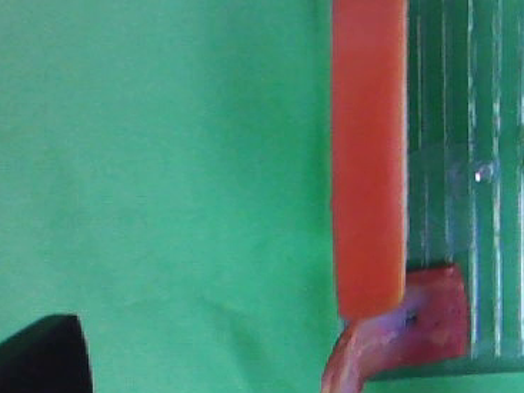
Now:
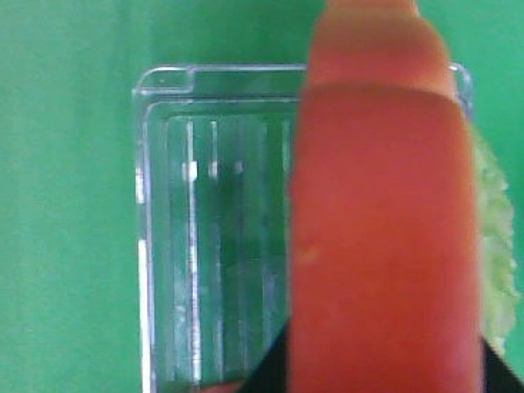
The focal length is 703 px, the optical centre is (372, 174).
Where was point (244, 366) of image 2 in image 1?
[426, 255]
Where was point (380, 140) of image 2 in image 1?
moved
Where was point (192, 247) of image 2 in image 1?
hidden
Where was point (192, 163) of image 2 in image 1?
hidden
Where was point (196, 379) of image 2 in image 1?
hidden
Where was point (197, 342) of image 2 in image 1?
hidden
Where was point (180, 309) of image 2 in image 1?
hidden
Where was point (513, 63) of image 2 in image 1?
out of view
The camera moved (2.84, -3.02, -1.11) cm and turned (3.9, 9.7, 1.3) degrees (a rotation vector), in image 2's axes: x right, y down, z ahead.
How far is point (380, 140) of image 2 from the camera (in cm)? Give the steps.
In image 1: it moved, so can't triangulate
Estimated depth ~ 6.8 cm
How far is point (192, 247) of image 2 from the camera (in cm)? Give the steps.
In image 1: hidden, so can't triangulate
Estimated depth ~ 31.8 cm
